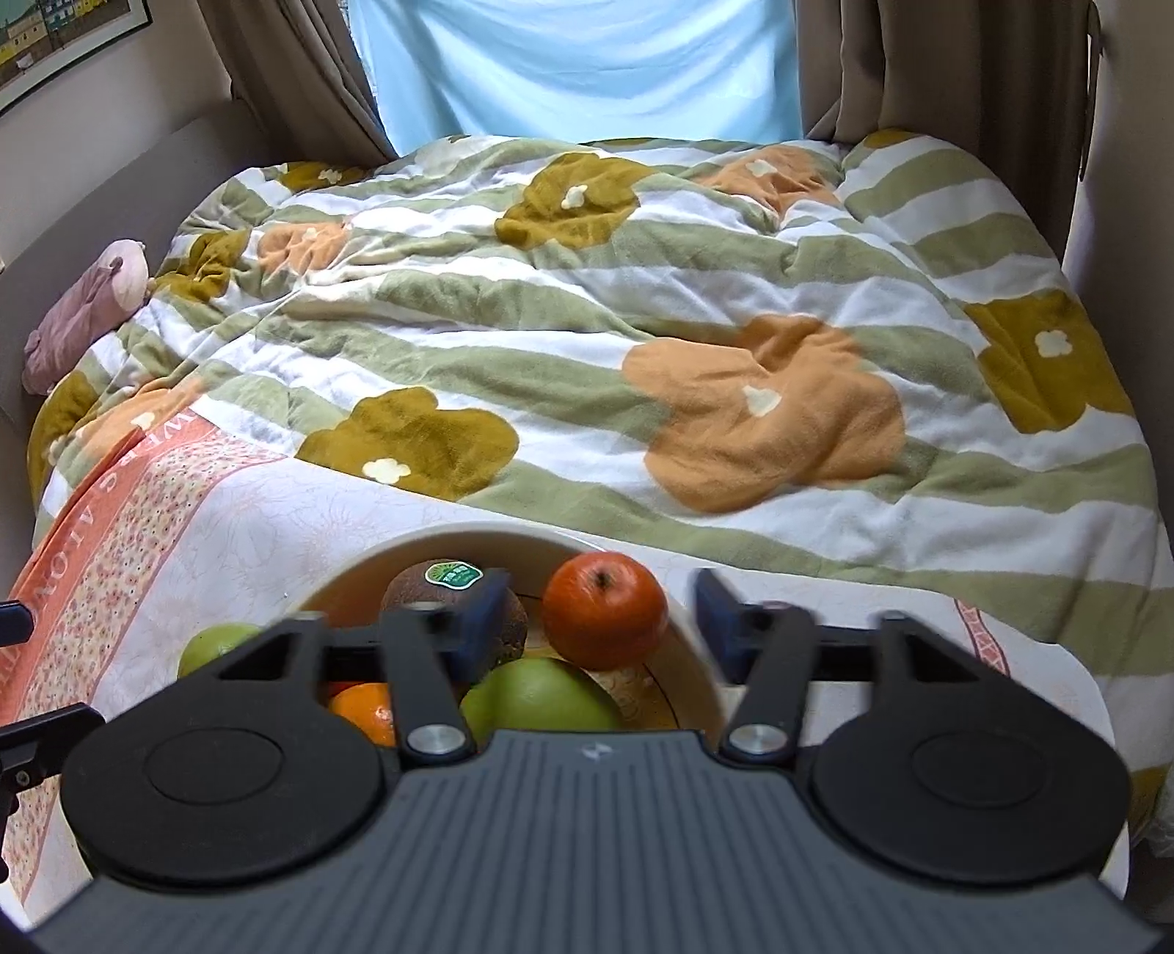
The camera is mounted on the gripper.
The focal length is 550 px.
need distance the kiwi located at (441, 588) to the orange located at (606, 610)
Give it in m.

0.079 meters

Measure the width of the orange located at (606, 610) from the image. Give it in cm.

3.1 centimeters

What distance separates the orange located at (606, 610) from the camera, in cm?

12.1 centimeters

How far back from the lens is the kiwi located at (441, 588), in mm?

177 millimeters

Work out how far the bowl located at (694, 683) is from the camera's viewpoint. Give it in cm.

16.4 centimeters

